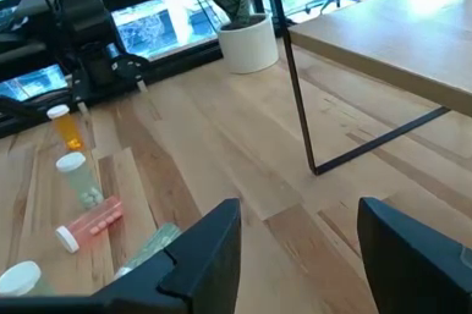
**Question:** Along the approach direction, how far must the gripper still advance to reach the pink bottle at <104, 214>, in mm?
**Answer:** 247 mm

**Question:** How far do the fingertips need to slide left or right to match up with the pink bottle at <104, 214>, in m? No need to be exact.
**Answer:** left: 0.17 m

